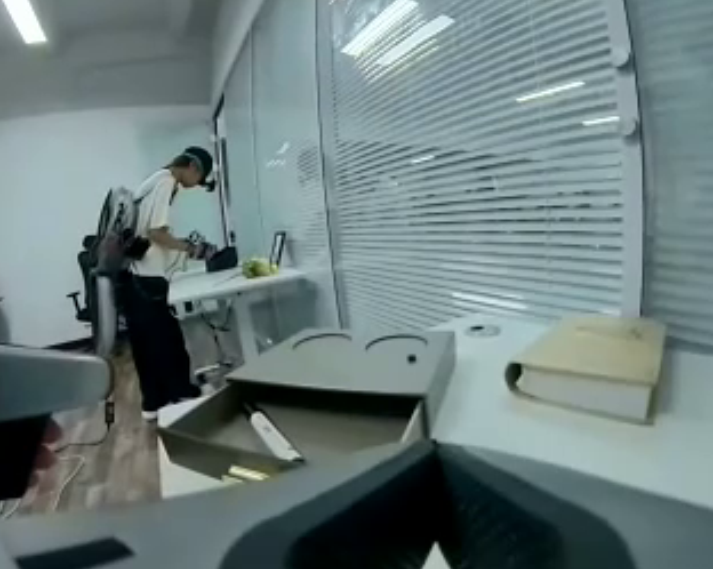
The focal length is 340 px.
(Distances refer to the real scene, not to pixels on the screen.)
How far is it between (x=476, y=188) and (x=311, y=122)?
93.3 centimetres

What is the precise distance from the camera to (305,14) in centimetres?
131.6

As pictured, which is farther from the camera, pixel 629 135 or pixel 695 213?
pixel 629 135

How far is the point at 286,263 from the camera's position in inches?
76.43

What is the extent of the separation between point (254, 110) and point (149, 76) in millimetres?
2456

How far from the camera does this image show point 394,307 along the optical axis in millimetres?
1051

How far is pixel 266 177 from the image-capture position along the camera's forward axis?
205.2 cm

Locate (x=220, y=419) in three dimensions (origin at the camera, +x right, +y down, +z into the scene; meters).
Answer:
(-0.157, 0.150, 0.381)

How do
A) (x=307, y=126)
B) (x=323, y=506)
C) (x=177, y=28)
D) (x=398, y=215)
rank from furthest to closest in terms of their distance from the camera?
1. (x=177, y=28)
2. (x=307, y=126)
3. (x=398, y=215)
4. (x=323, y=506)

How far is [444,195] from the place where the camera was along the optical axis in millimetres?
769

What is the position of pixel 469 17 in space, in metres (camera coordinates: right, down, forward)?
(0.213, -0.578, 0.595)

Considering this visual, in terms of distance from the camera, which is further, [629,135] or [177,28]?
[177,28]

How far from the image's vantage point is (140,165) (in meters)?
3.561

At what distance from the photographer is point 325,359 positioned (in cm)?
42.6

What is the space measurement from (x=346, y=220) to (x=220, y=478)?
1.033 meters

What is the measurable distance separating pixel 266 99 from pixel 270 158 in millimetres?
360

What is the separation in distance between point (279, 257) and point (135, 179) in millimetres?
2813

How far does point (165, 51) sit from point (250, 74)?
2.307 metres

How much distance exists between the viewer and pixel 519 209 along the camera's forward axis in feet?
1.927

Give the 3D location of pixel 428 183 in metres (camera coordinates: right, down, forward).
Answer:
(0.170, -0.249, 0.812)

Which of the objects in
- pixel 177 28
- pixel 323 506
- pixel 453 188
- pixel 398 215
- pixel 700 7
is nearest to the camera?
pixel 323 506

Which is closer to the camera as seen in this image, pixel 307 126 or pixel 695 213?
pixel 695 213

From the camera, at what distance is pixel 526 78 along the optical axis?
1.689ft
